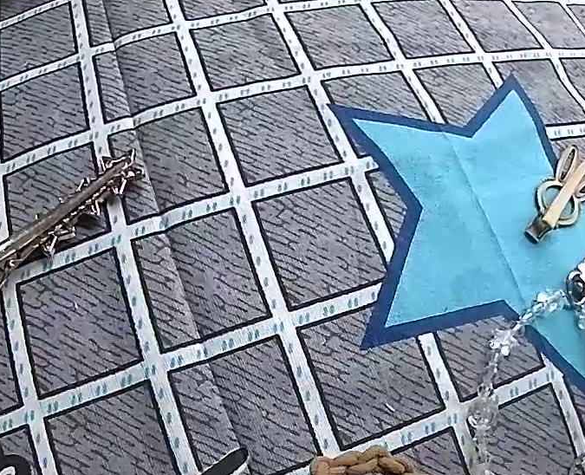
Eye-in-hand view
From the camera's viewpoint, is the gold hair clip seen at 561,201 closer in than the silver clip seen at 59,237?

No

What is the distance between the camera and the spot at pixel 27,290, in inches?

6.0 inches

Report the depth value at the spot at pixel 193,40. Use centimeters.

20.2 centimeters

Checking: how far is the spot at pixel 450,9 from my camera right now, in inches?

9.0 inches

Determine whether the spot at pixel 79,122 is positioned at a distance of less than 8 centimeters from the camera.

No

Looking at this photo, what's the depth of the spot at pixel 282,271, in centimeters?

16.3 centimeters

